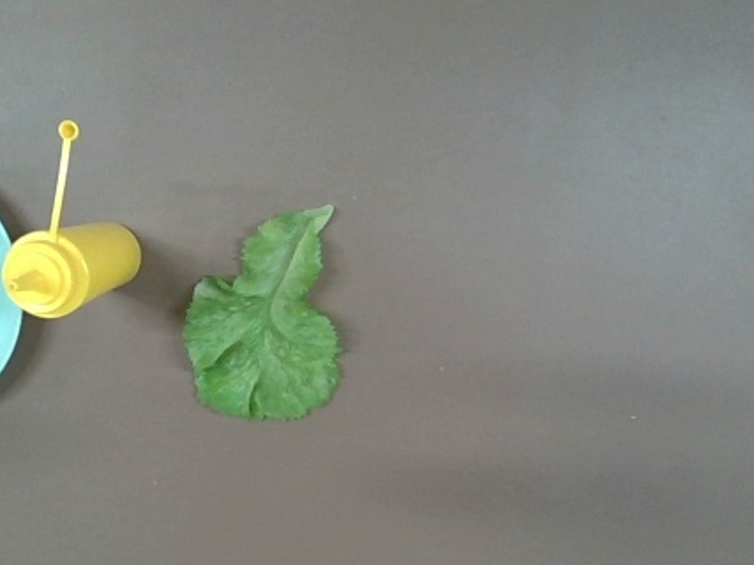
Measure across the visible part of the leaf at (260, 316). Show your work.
Real size ≈ 13.9 cm
Edges: (256, 233), (265, 417)
Size in pixels = √((265 − 256)² + (417 − 233)²) = 184 px
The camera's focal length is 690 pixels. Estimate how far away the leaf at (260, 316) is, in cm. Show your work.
Distance = focal length × real size / size in pixels = 690 × 13.9 / 184 = 52.1 cm
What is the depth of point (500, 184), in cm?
49.1
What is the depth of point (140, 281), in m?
0.51
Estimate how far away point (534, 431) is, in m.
0.54
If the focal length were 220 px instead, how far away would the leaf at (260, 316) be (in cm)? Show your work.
Distance = focal length × real size / size in pixels = 220 × 13.9 / 184 = 16.6 cm
